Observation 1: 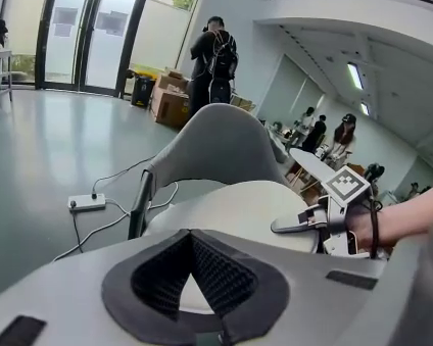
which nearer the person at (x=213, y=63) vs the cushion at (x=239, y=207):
cushion
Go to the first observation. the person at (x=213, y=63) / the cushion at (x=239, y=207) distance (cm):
173.9
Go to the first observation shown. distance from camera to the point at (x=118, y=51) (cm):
182.6
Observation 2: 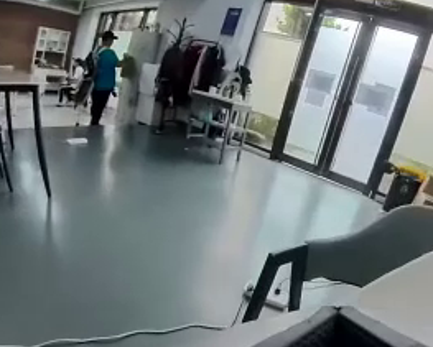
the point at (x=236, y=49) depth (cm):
377.3
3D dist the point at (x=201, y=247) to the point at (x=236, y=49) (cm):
323.8
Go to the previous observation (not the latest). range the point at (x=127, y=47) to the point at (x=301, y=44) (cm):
391.7
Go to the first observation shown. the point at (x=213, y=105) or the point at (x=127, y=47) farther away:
point at (x=127, y=47)
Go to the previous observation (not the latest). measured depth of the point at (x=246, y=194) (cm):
36.9
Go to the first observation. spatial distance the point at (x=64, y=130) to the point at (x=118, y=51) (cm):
185.0
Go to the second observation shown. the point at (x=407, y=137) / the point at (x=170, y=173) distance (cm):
282.8
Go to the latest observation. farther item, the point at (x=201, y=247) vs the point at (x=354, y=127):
point at (x=354, y=127)
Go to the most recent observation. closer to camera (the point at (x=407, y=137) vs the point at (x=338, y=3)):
point at (x=407, y=137)
